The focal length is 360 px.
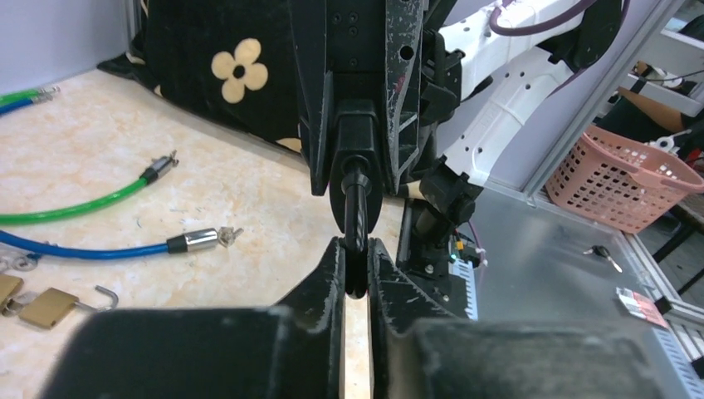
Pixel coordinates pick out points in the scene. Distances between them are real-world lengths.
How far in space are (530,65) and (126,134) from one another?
64.7 centimetres

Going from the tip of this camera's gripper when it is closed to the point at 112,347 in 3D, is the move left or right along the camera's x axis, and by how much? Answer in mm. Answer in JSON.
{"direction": "left", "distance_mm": 23}

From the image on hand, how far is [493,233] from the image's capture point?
2.338ft

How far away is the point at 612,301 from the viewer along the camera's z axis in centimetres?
65.2

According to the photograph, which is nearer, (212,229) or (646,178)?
(212,229)

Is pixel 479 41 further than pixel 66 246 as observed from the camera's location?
No

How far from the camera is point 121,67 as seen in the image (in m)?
0.762

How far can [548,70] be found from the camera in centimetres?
45.1

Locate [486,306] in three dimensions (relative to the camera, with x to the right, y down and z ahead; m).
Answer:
(0.199, 0.165, 0.554)

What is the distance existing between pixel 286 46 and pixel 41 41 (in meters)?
0.465

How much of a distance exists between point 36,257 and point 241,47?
42.5cm

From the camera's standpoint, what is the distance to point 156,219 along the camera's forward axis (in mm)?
498

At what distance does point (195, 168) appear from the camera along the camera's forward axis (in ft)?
1.982

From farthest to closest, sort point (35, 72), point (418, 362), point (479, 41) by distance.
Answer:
1. point (35, 72)
2. point (479, 41)
3. point (418, 362)

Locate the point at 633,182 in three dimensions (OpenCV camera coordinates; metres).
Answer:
(0.609, -0.038, 0.785)

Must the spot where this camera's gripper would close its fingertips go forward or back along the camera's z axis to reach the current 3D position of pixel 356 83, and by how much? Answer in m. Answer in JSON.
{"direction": "forward", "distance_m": 0.078}

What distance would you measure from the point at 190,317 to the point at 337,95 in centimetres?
21.0

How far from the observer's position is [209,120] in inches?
28.58

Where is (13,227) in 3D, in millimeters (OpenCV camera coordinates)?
(-413, 33, 426)

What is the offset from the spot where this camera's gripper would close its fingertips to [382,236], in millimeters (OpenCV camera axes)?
(42, 44, 463)

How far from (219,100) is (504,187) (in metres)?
0.663

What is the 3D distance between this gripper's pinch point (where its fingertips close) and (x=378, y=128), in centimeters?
6.5

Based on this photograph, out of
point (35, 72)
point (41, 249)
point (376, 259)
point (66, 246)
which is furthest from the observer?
point (35, 72)

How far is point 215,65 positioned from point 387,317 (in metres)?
0.675

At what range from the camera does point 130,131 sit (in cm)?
62.6

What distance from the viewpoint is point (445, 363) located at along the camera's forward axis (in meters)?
0.032
